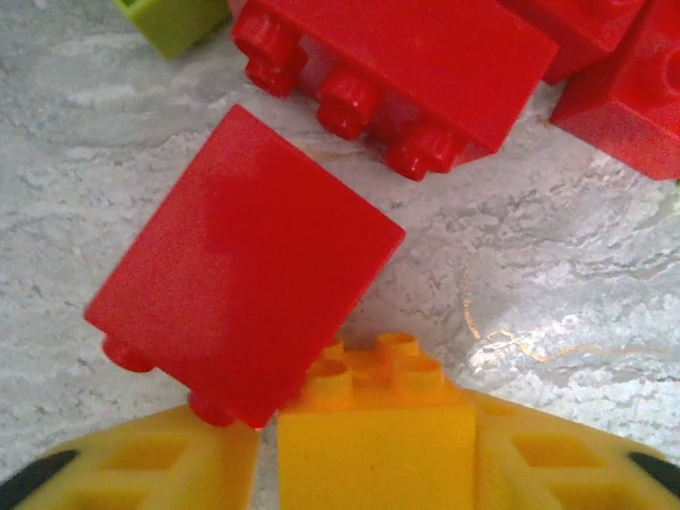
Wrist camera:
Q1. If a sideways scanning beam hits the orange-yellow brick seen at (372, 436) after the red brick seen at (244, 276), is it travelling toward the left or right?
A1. right

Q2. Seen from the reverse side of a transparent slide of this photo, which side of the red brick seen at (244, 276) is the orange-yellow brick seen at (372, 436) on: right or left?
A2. left

